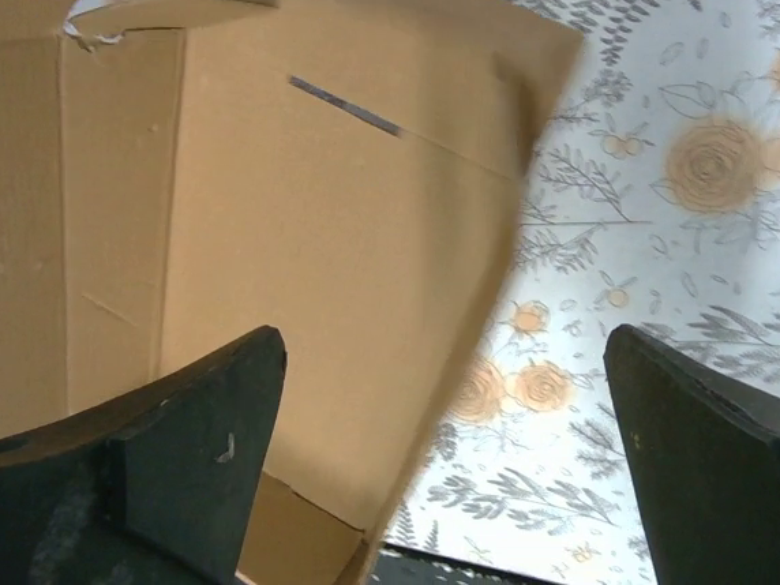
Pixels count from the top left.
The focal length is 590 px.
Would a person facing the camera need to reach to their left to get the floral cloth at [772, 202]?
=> Yes.
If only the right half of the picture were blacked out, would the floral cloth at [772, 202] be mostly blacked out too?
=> Yes.
